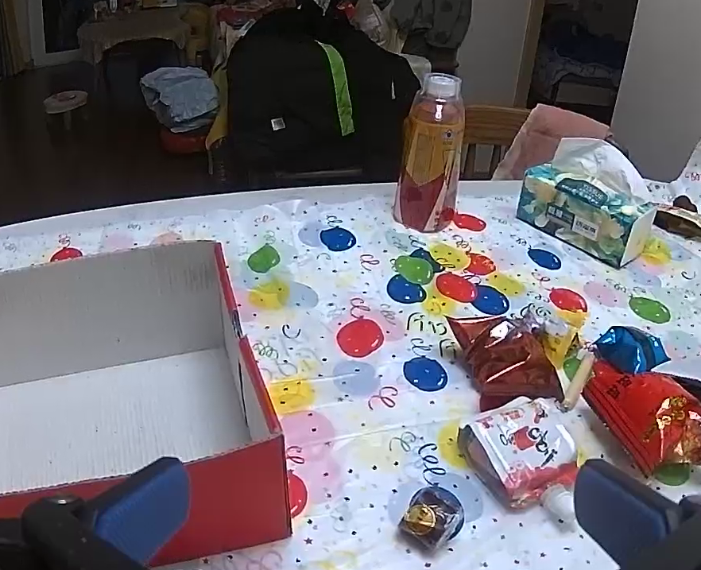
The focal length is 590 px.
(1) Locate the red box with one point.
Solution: 81,389
